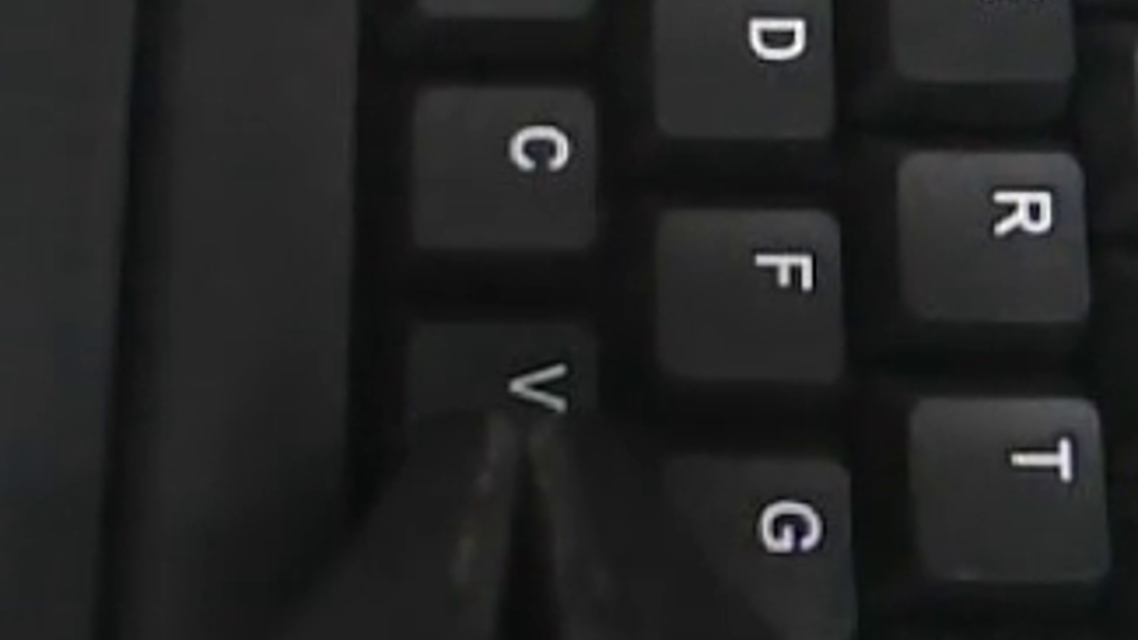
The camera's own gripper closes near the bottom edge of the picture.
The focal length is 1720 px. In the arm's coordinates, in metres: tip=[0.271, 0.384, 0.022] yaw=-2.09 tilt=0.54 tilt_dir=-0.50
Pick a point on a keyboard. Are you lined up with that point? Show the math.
Keyboard: at (782, 47)
Spot straight below the gripper: (517, 626)
Error right in the image ≈ 0.020 m
Error up in the image ≈ 0.044 m
Image right, in the arm's axes = (cos(yaw), sin(yaw)) = (cos(-2.09), sin(-2.09)) = (-0.496, -0.868)
Image up, in the arm's axes = (-sin(yaw), cos(yaw)) = (0.868, -0.496)
Move = error right · image right + error up · image up = 0.020 · (-0.496, -0.868) + 0.044 · (0.868, -0.496) = (0.028, -0.039) m
New position = tip + move = (0.271, 0.384) + (0.028, -0.039) = (0.299, 0.345) m
Distance to move = √(0.028² + (-0.039)²) = 0.048 m
Lined up (within 0.02 m)? 0.048 ≥ 0.02, so no
